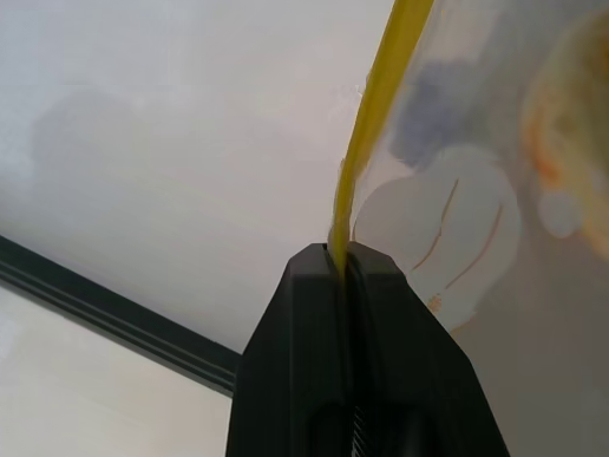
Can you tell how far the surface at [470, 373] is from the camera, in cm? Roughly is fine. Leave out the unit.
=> 7
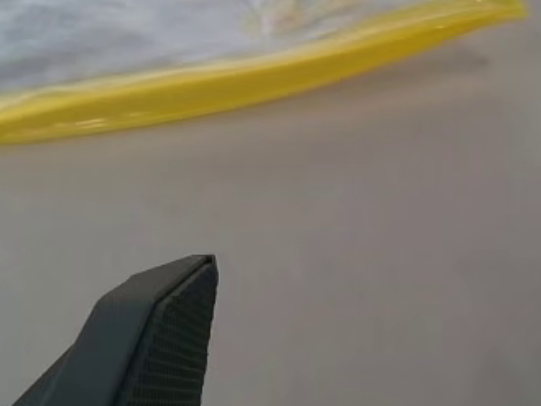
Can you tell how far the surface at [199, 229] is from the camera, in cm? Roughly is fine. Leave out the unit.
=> 18
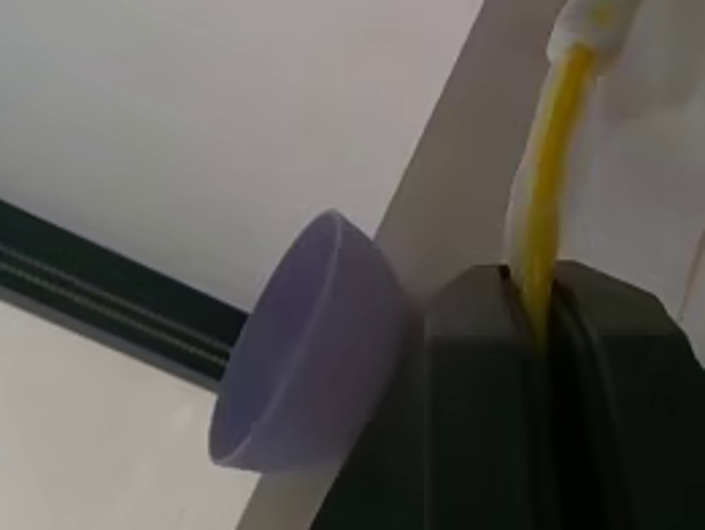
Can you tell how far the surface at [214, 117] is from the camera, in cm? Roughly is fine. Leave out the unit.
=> 89
